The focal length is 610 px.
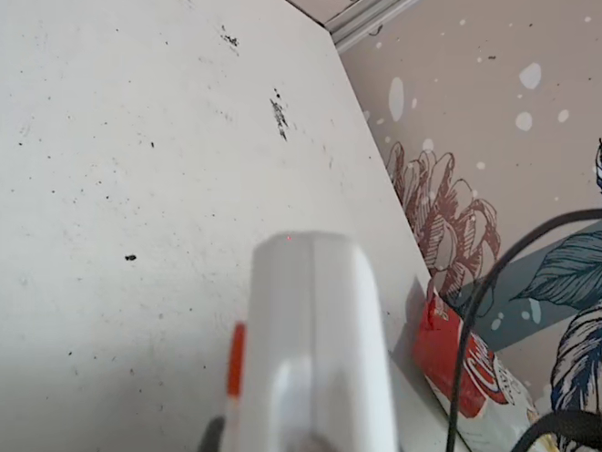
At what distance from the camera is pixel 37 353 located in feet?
0.980

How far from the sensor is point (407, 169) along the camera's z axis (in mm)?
932

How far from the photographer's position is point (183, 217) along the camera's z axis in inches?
17.02

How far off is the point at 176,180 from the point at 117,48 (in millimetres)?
103

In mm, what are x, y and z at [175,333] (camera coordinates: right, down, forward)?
(-75, 55, 383)

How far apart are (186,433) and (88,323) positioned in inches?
3.12

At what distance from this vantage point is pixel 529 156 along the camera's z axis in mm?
841

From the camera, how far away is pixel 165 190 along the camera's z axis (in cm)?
42.7

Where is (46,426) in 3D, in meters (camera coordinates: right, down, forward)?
(-0.112, 0.079, 0.291)

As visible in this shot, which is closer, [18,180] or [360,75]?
[18,180]

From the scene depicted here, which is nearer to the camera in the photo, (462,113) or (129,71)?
(129,71)

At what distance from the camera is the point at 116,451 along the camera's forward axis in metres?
0.318

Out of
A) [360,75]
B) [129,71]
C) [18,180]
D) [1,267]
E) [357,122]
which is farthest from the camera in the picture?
[360,75]

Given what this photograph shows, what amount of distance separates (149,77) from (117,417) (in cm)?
23.8

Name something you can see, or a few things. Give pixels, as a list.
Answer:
- remote (313, 392)

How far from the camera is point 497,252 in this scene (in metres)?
0.862

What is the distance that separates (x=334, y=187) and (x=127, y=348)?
386 millimetres

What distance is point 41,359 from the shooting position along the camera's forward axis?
0.300m
